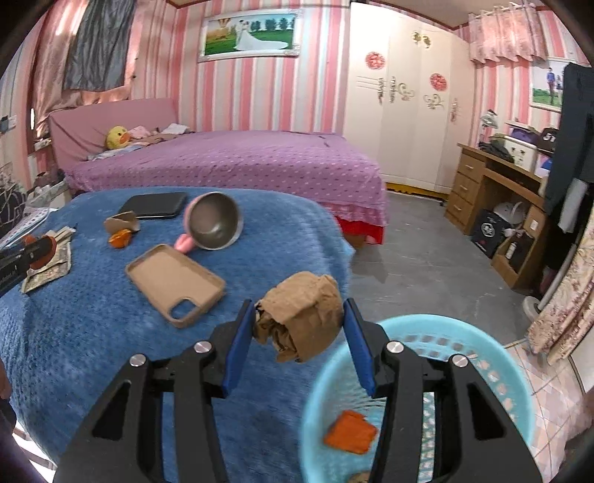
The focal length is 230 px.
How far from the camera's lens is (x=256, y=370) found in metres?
0.163

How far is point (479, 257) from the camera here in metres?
1.294

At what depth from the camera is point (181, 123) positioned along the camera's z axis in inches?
100.92

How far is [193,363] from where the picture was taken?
63 millimetres

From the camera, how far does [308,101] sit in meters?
2.435

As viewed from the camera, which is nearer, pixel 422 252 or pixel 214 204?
pixel 214 204

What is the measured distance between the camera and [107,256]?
269mm

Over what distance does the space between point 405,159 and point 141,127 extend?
9.417 feet

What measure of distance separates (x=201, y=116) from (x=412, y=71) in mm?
2643

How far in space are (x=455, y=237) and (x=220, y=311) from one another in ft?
6.215

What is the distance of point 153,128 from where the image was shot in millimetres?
2046

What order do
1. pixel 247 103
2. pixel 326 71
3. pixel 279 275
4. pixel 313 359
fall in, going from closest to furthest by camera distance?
pixel 313 359, pixel 279 275, pixel 326 71, pixel 247 103

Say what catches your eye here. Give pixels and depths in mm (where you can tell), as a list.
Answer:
- crumpled brown paper ball [303, 316]: 103 mm
- orange scrap [350, 432]
- light-blue basket [479, 356]: 184 mm

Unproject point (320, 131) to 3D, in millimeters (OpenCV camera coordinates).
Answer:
(285, -1414, 2628)

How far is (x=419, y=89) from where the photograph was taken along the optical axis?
1747 mm

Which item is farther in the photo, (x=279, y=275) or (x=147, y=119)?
(x=147, y=119)

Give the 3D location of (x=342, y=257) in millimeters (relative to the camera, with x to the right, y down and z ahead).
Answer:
(86, 26, 430)

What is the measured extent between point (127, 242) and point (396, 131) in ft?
8.087
